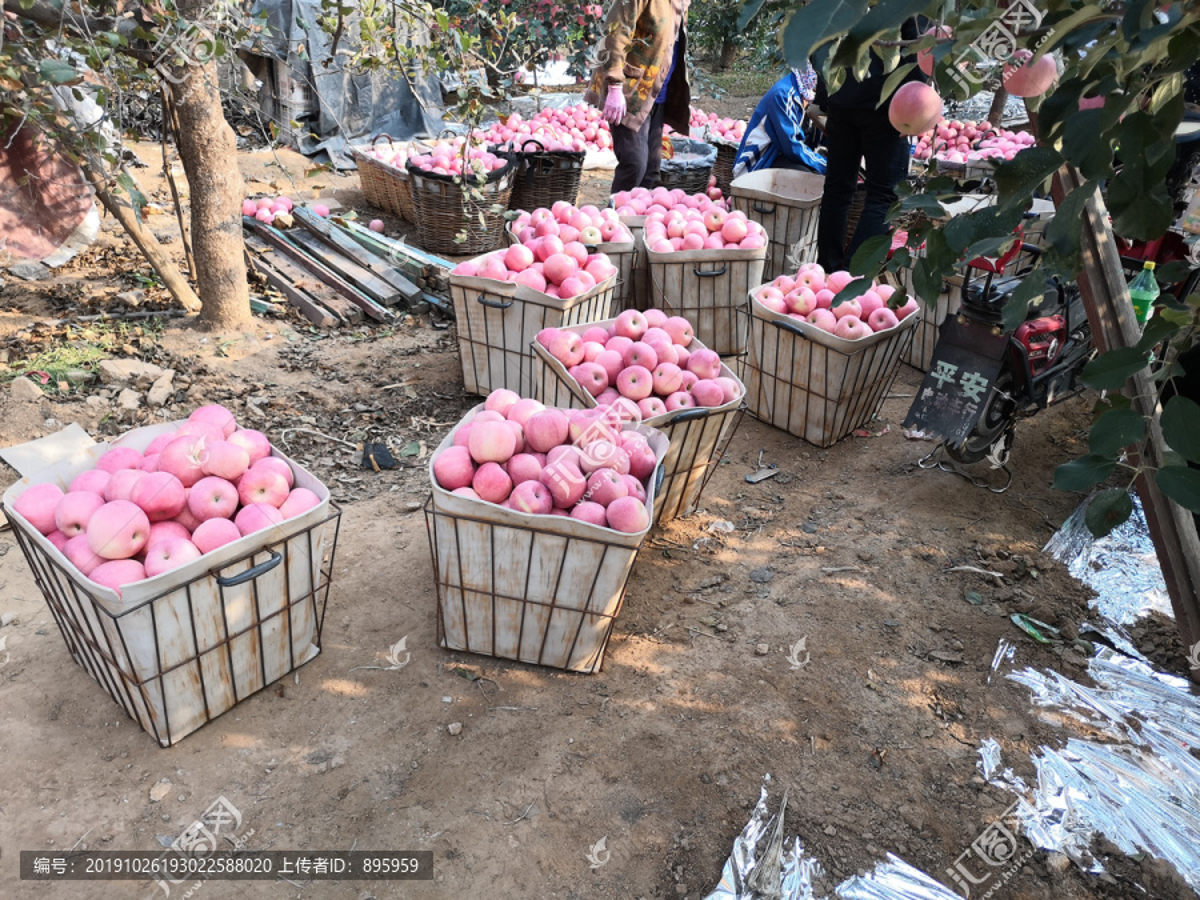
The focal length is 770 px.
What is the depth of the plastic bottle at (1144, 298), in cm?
294.7
